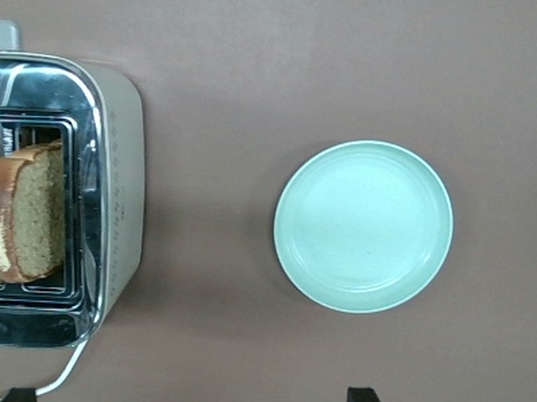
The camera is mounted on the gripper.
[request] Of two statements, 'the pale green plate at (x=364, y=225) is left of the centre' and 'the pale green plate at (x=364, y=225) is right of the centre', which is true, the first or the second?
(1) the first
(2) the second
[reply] 2
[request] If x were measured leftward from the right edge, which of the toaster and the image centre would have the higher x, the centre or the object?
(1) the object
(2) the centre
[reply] 1
